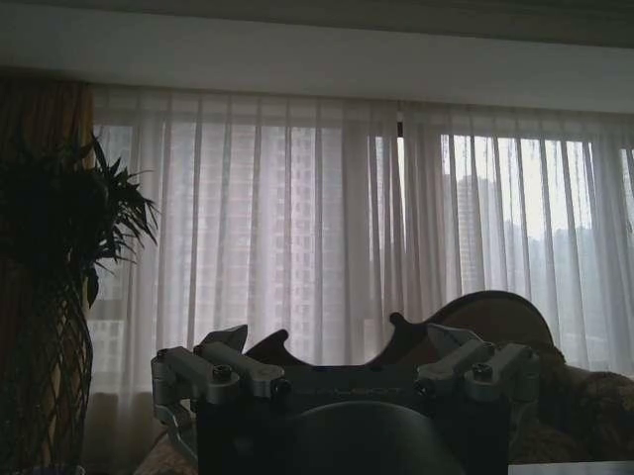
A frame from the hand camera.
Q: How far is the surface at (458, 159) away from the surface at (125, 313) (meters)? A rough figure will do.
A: It's about 2.30 m.
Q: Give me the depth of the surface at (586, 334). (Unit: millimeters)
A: 2525 mm, roughly.
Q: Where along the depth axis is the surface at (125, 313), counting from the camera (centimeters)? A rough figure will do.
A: Roughly 224 cm from the viewpoint.
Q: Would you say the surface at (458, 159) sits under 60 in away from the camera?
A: no
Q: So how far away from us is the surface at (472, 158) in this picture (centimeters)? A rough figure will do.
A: Roughly 261 cm.
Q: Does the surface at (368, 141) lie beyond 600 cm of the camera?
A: no
